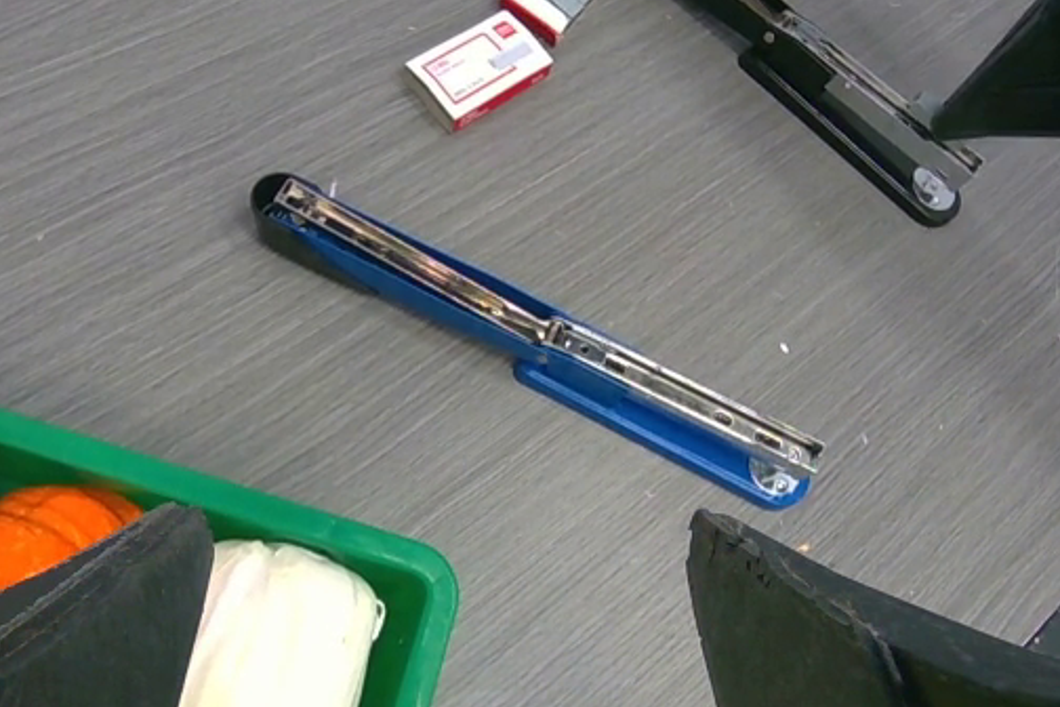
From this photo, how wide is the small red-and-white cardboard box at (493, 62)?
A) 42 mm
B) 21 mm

A)

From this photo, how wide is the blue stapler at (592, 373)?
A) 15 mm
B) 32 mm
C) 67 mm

B)

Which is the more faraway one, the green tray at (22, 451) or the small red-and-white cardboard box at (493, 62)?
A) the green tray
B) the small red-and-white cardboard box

B)

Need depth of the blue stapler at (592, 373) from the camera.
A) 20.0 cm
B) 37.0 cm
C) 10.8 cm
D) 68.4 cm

B)

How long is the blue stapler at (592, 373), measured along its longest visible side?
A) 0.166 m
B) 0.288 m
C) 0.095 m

B)

